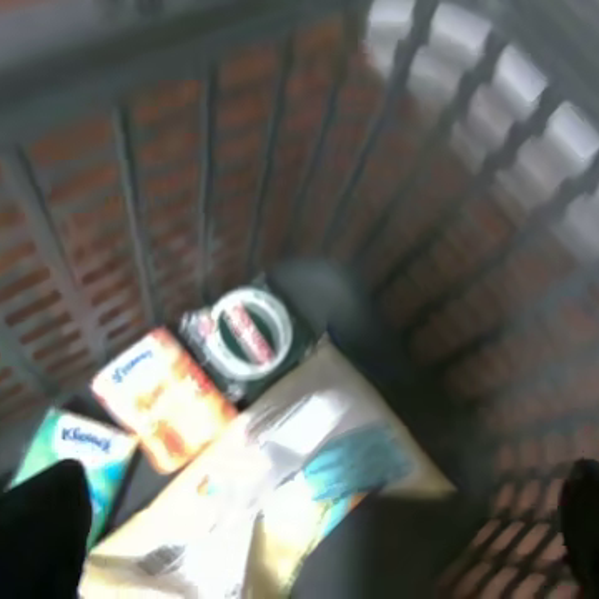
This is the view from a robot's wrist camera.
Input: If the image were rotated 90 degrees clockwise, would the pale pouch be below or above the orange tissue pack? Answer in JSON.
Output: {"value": "below"}
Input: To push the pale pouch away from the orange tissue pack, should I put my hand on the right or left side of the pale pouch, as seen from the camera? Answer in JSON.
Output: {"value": "left"}
